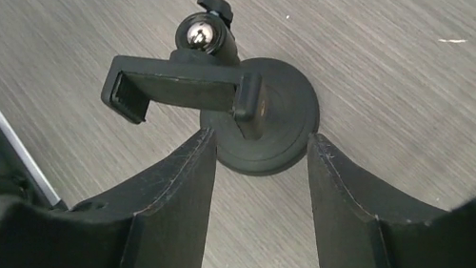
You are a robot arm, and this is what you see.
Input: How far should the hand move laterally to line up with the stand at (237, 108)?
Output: Left: 10mm
